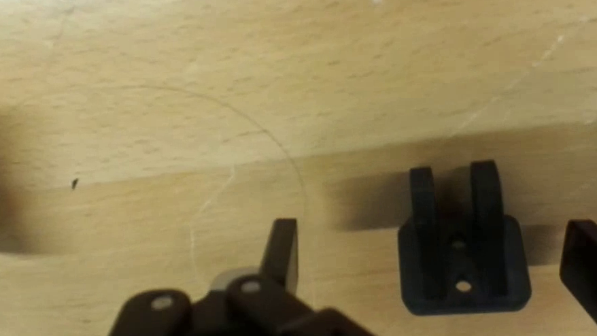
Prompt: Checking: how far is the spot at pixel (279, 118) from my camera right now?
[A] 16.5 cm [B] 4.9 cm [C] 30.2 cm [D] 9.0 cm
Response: [A]

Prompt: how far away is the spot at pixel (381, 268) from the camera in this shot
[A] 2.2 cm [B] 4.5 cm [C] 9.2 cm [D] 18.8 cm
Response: [D]

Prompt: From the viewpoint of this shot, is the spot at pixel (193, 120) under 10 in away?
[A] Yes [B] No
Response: [A]

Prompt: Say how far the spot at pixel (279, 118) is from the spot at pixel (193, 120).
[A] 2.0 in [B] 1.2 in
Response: [B]

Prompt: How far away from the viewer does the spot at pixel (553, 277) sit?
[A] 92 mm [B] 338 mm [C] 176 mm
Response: [C]

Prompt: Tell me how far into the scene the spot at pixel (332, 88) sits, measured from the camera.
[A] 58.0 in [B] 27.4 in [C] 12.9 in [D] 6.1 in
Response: [D]

